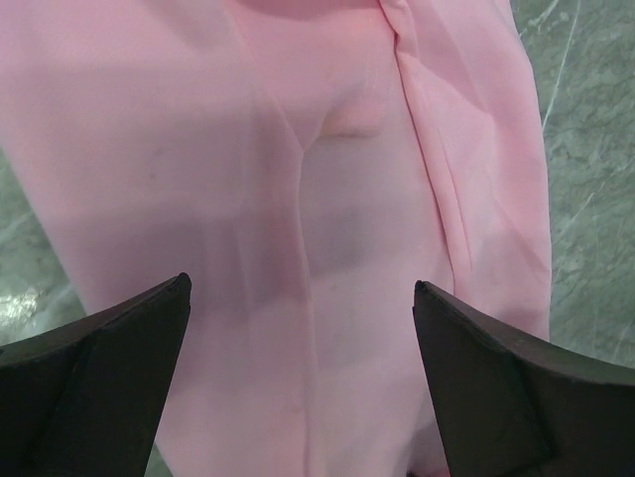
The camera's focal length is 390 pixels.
Prompt: In this image, is point (627, 331) over 24in away from the camera?
Response: no

Prompt: Point (300, 175) is less than 20in from camera, true?
Response: yes

Prompt: Depth check: is point (391, 186) in front of point (273, 210) from the camera's point of view?
Response: no

Prompt: the depth at point (256, 163)? Give it in inches. No need to be exact. Digits only.
Response: 7

